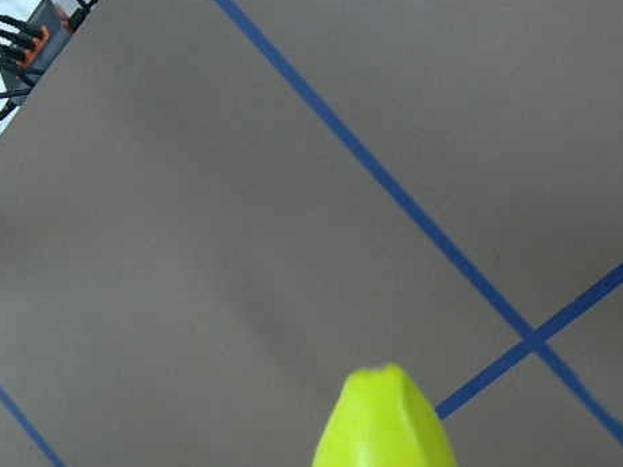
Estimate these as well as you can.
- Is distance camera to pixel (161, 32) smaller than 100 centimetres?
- Yes.
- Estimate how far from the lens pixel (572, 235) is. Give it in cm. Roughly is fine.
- I'd estimate 39 centimetres.
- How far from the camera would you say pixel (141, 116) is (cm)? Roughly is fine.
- 48 centimetres from the camera.
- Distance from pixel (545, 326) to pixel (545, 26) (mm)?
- My estimate is 194 millimetres.
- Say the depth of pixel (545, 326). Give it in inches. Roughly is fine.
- Pixel (545, 326) sits about 16 inches away.
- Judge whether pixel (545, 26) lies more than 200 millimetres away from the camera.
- Yes.
